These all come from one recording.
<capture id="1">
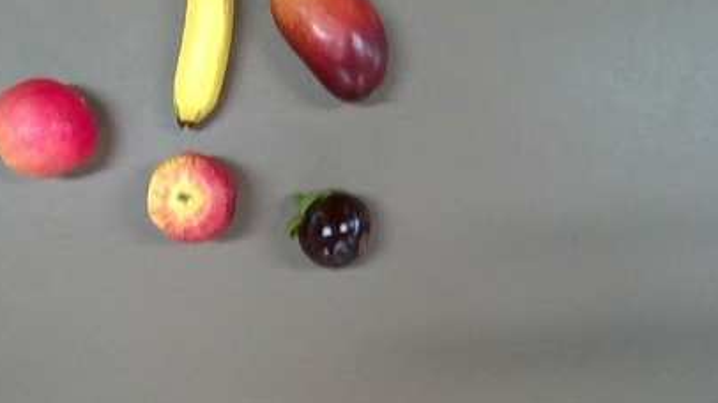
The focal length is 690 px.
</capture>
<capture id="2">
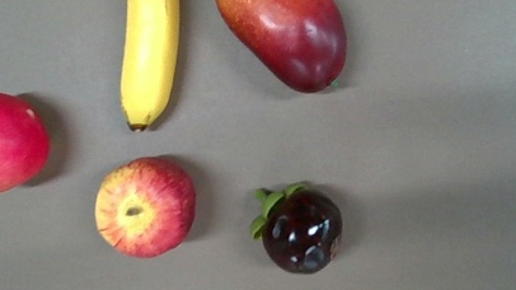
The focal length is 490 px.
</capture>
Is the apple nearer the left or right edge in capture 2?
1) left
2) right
1)
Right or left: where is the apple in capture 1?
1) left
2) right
1)
